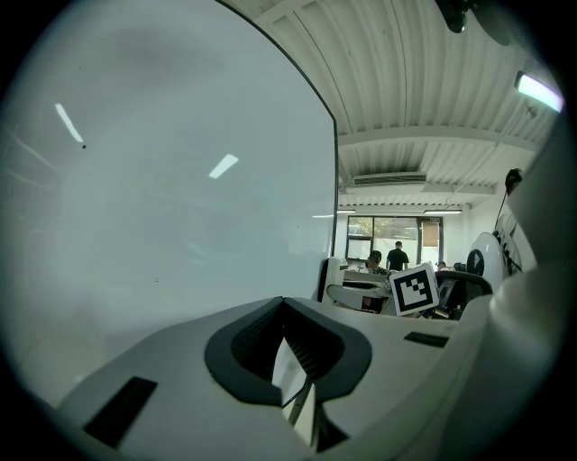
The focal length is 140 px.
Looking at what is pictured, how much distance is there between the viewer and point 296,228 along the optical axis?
0.715 ft

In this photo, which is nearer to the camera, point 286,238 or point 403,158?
point 286,238

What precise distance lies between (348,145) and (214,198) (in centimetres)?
220.6

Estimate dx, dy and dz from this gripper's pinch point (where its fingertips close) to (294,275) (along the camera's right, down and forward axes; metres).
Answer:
(0.007, 0.031, 0.110)

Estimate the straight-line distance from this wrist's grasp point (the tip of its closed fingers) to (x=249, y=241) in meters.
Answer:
0.072

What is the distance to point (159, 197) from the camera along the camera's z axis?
0.081 meters

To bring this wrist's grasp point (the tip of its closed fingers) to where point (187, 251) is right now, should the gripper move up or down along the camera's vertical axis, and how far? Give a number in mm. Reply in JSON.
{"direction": "up", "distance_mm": 31}

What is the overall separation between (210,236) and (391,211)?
543.4 cm

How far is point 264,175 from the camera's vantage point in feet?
0.537

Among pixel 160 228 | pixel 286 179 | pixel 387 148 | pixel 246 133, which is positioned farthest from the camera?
pixel 387 148

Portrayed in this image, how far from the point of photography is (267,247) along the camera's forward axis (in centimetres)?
17.1

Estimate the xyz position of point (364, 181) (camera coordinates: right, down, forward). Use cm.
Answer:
(161.2, -89.9, 247.6)

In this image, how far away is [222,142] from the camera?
11.8 centimetres

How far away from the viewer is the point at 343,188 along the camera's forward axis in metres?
2.972

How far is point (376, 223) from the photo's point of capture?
450.2 centimetres

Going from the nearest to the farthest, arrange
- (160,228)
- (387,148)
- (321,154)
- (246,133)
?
(160,228) < (246,133) < (321,154) < (387,148)

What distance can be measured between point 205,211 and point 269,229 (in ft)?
0.266

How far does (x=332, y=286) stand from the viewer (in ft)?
0.868

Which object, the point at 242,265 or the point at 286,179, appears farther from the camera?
the point at 286,179

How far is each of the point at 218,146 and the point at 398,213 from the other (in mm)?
5624

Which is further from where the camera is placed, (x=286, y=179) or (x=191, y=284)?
(x=286, y=179)

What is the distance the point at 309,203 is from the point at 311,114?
226mm

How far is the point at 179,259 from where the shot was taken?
0.094 meters

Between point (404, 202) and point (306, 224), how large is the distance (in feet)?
17.159

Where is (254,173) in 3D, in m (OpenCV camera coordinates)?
(-0.036, -0.061, 0.152)

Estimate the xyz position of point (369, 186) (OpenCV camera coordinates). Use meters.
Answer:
(1.699, -0.786, 2.459)

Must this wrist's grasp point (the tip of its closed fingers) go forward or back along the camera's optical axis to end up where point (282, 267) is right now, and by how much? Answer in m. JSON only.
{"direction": "forward", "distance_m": 0.086}
